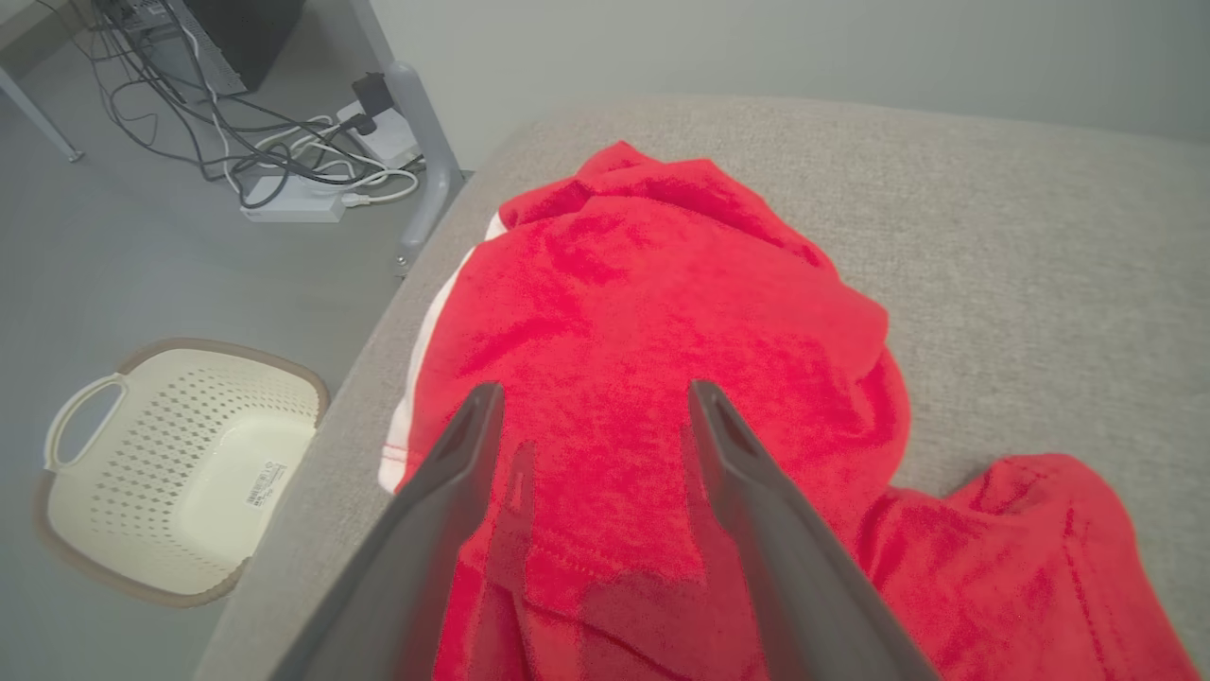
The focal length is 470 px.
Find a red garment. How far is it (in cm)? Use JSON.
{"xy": [663, 322], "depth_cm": 14.0}
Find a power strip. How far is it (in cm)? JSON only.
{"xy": [294, 179], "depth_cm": 91.0}
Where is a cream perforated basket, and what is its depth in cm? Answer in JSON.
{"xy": [179, 463], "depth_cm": 57.9}
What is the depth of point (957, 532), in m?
0.12
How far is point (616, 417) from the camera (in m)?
0.13
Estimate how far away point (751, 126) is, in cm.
26.5
